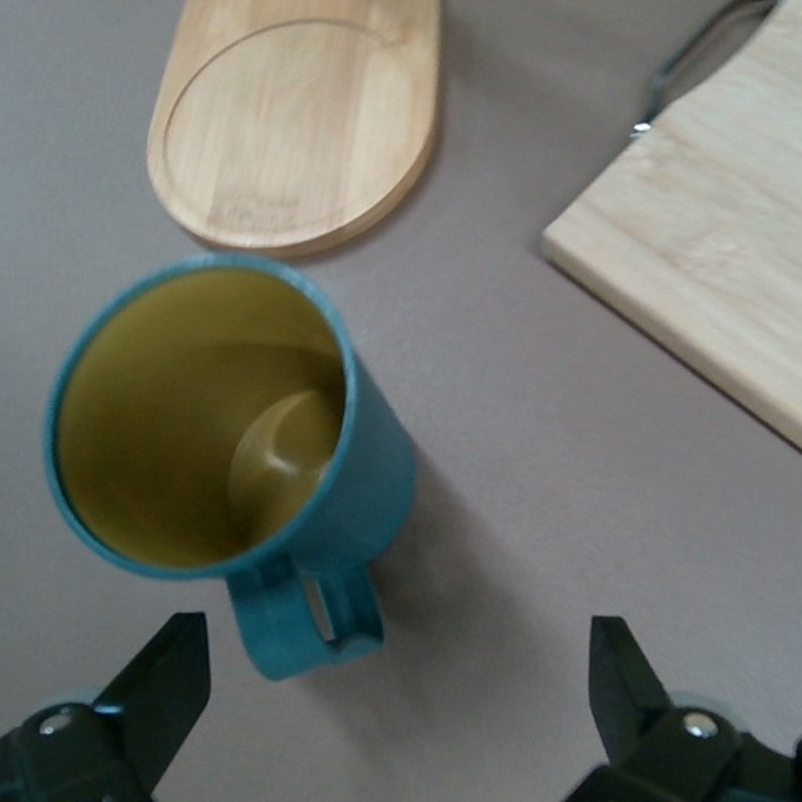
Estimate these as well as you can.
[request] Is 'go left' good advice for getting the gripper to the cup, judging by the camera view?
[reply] yes
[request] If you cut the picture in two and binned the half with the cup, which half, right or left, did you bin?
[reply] left
